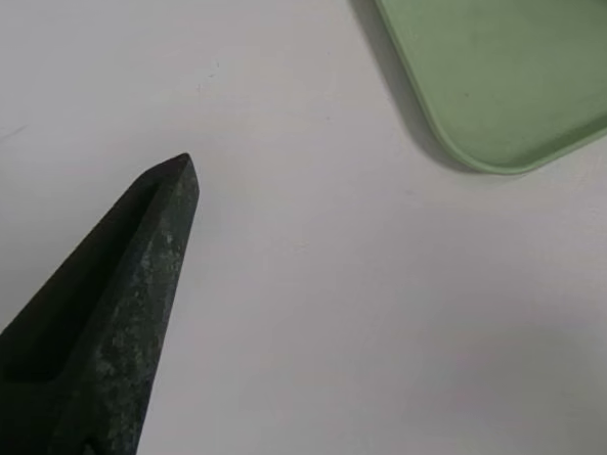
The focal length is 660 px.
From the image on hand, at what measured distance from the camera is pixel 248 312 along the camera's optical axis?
265mm

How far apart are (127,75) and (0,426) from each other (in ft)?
0.673

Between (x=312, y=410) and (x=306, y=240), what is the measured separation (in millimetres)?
68

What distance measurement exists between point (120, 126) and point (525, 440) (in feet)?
0.690

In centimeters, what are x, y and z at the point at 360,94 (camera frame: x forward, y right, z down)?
(27.0, 2.4, -5.5)

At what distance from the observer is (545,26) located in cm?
27.5

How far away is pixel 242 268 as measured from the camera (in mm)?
265

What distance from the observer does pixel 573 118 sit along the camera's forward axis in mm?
276

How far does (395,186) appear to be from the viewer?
0.271 metres

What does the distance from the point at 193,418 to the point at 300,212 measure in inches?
3.51

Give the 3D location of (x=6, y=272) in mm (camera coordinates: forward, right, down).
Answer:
(257, -107, 16)

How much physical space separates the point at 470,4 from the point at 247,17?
3.70 inches

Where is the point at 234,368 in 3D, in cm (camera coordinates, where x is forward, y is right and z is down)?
(26.5, -2.5, 5.5)

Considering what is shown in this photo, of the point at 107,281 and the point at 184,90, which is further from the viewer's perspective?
the point at 184,90

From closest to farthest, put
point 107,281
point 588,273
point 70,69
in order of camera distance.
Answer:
point 107,281
point 70,69
point 588,273

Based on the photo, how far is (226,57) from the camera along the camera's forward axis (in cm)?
26.4

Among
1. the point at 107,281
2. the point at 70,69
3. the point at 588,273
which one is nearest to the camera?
the point at 107,281

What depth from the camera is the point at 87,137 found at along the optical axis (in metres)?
0.259

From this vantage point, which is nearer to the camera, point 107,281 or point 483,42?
point 107,281

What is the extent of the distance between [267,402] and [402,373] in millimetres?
55

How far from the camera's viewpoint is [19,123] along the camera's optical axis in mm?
257

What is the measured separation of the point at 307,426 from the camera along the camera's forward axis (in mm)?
267
